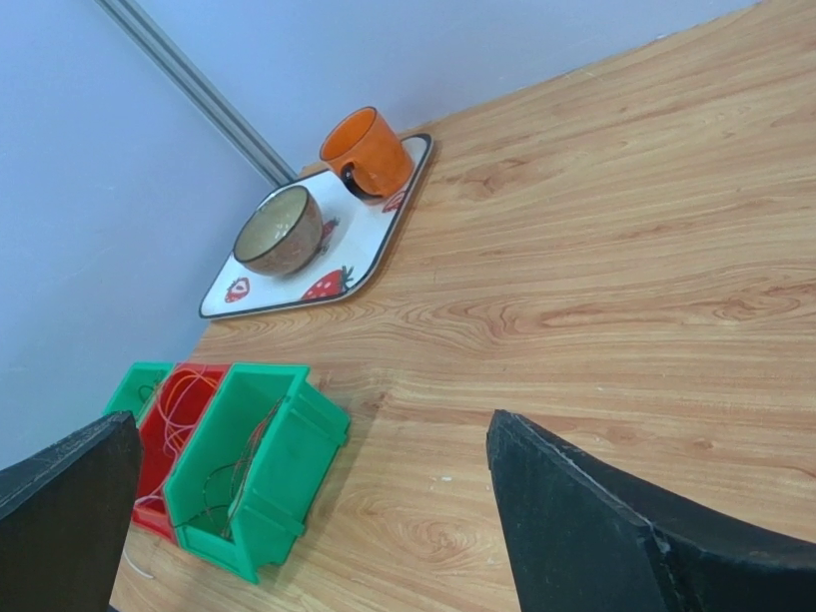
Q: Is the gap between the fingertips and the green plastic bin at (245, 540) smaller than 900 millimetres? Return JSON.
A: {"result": true}
